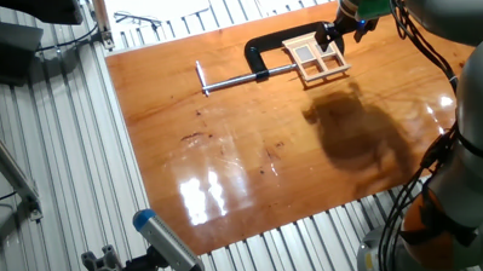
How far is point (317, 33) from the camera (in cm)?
127.1
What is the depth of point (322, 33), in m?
1.248
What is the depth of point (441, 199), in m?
0.922
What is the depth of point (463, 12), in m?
0.827
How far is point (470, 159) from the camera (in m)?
0.850
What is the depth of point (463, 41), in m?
0.865
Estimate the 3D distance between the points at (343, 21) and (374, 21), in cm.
9.8
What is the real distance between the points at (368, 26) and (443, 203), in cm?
53.1
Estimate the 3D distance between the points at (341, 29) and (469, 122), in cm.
52.6
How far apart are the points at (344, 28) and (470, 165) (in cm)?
49.8
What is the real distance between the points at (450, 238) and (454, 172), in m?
0.119
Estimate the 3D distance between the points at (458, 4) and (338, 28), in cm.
43.7
